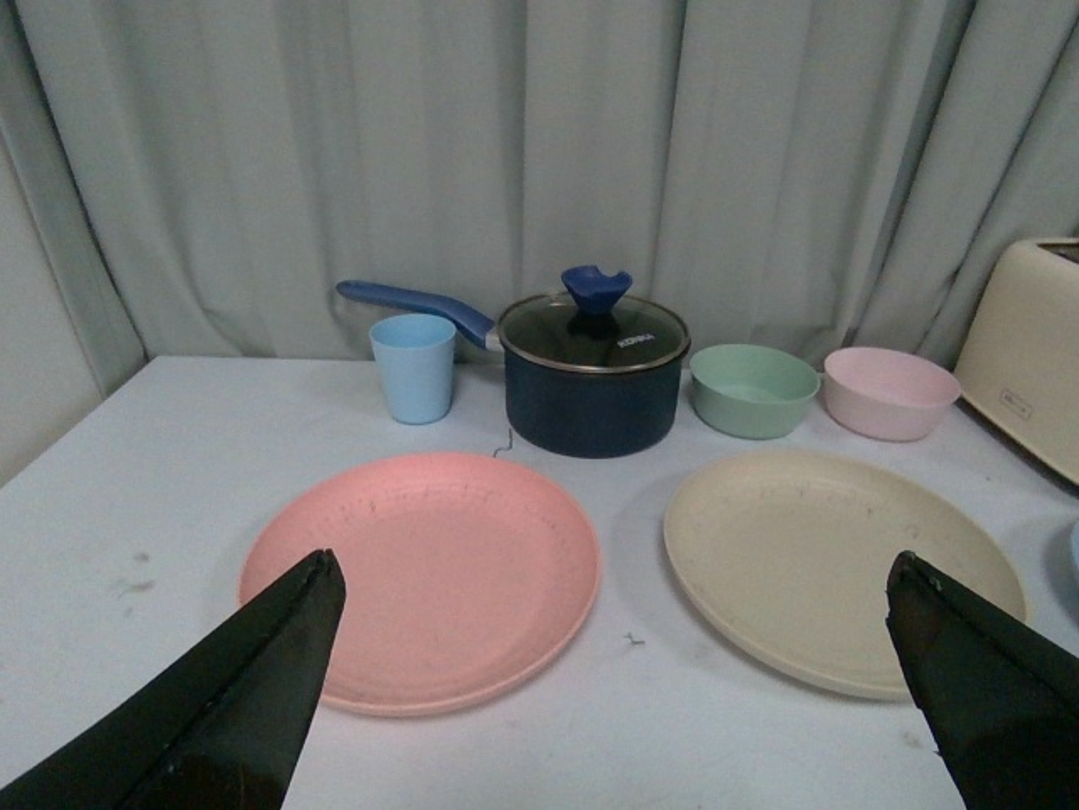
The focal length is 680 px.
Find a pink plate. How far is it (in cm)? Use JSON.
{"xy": [466, 552], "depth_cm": 47.1}
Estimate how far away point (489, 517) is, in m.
0.502
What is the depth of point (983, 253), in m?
0.632
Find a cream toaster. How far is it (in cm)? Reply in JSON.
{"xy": [1017, 370], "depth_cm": 59.6}
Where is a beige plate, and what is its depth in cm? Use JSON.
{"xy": [784, 539], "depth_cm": 48.7}
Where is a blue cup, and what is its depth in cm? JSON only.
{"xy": [410, 345], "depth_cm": 63.5}
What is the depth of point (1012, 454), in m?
0.605
